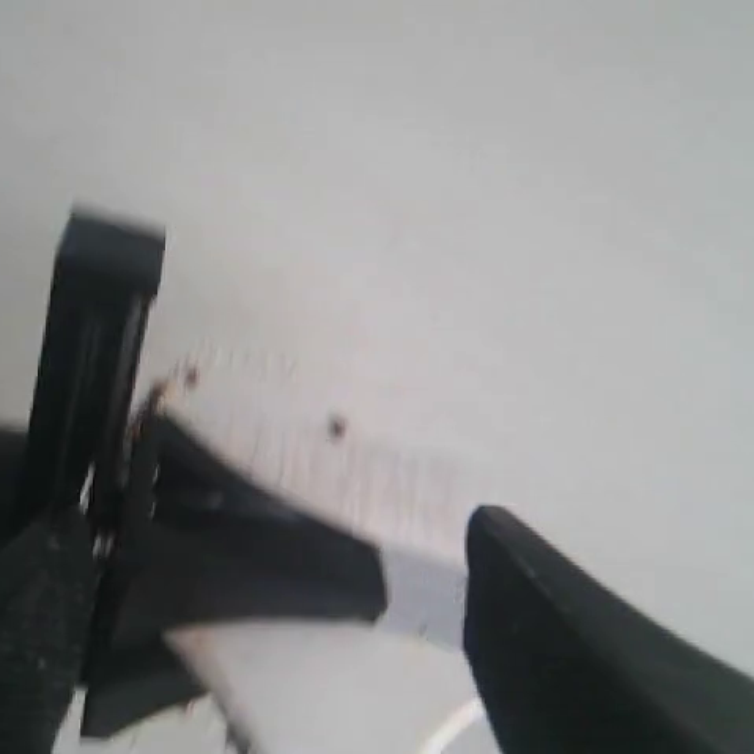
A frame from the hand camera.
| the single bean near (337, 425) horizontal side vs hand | right |
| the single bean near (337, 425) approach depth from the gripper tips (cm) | 26.1 |
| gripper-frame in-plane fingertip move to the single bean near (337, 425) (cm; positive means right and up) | [3.4, -10.5] |
